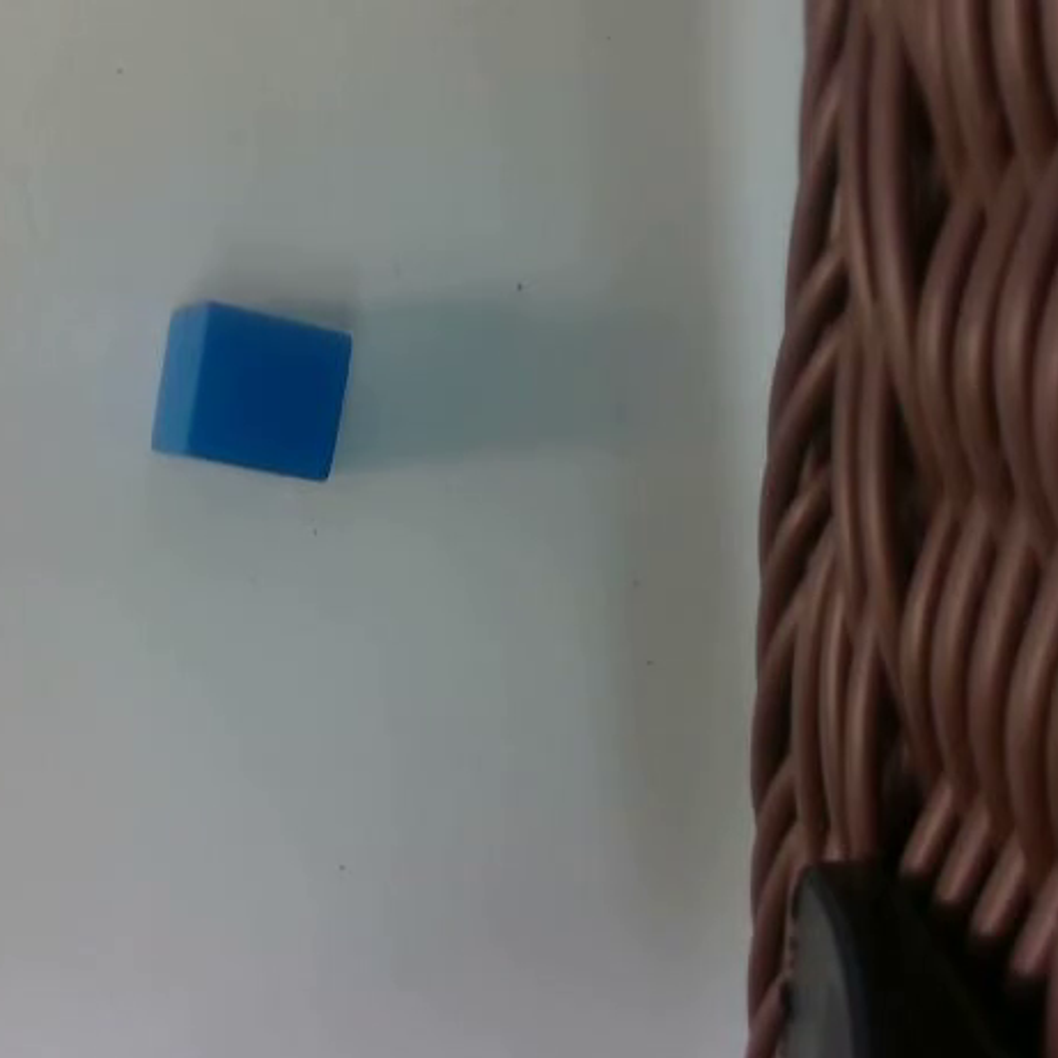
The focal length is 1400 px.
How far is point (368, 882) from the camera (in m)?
0.311
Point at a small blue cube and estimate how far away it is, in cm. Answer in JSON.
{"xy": [249, 391], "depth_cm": 26.3}
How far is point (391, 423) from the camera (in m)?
0.306
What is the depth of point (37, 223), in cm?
27.5
